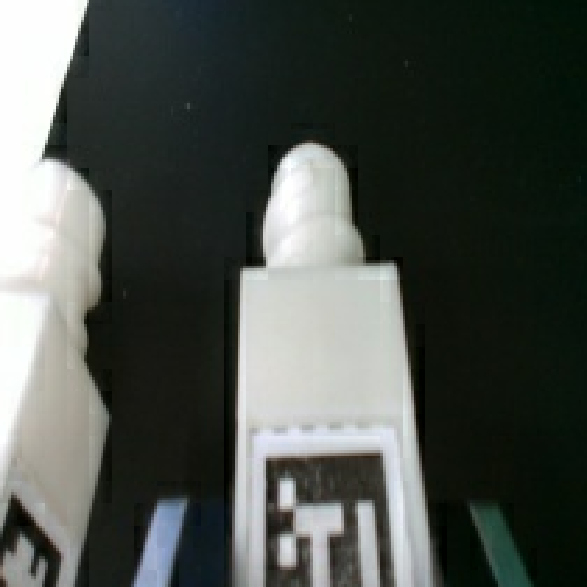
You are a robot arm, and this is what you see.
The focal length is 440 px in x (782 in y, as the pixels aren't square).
Prompt: farther from camera: the spot at pixel <163, 261> than the spot at pixel <152, 482>?
1) No
2) Yes
Response: 2) Yes

Prompt: Which is at less depth: the spot at pixel <515, 395> or the spot at pixel <342, 138>?
1) the spot at pixel <342, 138>
2) the spot at pixel <515, 395>
Response: 2) the spot at pixel <515, 395>

Prompt: Range to the spot at pixel <334, 90>?
1) 0.089m
2) 0.149m
Response: 2) 0.149m

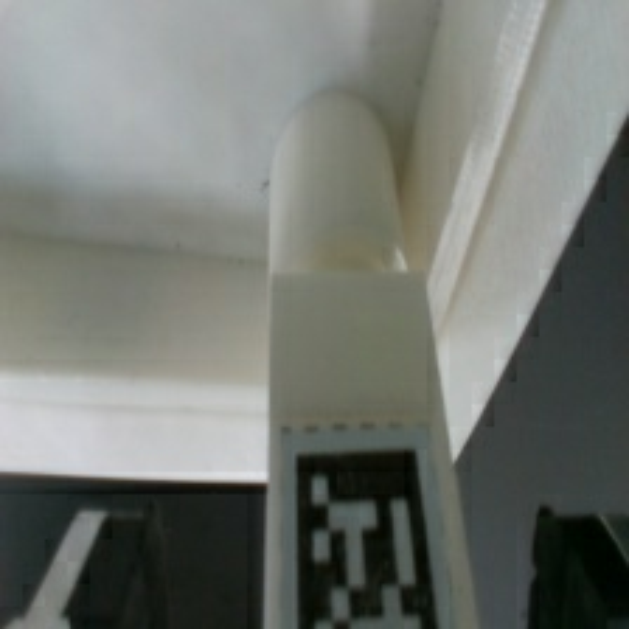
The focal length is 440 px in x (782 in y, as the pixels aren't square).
Prompt: farther from camera: the leg near <360, 366> than the spot at pixel <214, 436>?
1) No
2) Yes
Response: 1) No

Prompt: Which is at less depth: the spot at pixel <346, 214> or the spot at pixel <51, 240>?
1) the spot at pixel <51, 240>
2) the spot at pixel <346, 214>
Response: 2) the spot at pixel <346, 214>

Prompt: Range to the spot at pixel <46, 172>?
1) 0.054m
2) 0.113m
Response: 2) 0.113m

